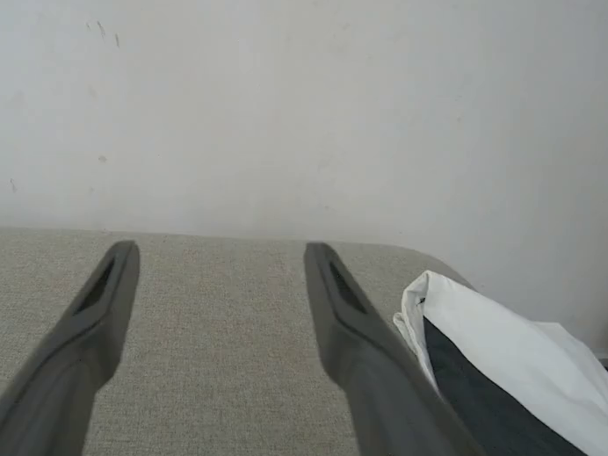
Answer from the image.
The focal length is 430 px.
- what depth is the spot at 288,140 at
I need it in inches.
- 22.7 inches
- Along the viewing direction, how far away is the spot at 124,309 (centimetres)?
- 9.0 centimetres
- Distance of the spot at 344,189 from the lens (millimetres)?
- 632 millimetres
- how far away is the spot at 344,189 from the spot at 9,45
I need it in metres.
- 0.471 metres
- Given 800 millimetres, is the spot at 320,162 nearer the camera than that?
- Yep
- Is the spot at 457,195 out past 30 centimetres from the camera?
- Yep
